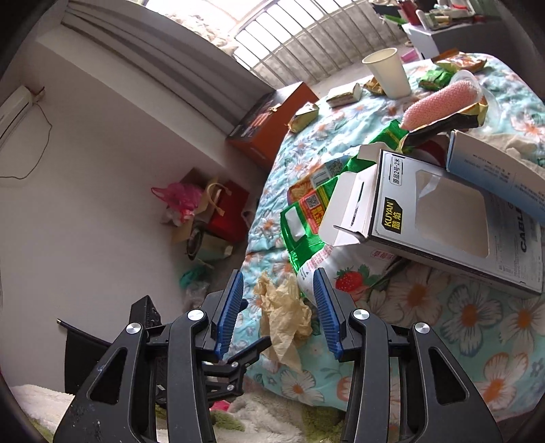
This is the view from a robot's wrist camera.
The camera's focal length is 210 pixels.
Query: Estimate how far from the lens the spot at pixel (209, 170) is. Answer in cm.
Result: 131.2 cm.
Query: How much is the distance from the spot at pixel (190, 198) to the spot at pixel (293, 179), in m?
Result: 1.101 m.
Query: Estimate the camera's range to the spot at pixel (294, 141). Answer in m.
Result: 0.450 m.
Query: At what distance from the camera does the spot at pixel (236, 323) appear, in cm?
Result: 30.9 cm.
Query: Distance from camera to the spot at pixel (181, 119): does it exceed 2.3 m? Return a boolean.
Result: False
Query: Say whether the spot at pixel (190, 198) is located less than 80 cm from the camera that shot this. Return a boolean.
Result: False
